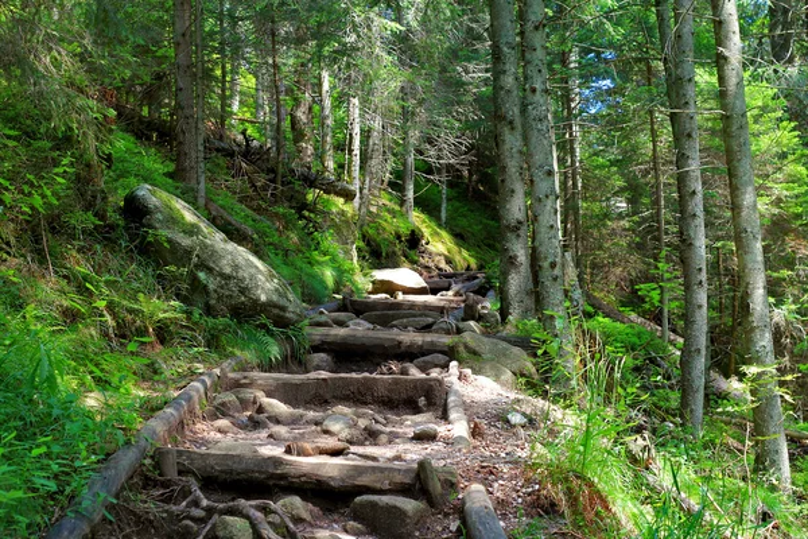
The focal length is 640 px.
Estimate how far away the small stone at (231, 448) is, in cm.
399.8
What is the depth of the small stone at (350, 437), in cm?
462.1
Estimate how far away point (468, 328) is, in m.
8.820
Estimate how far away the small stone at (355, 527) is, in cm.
328.1
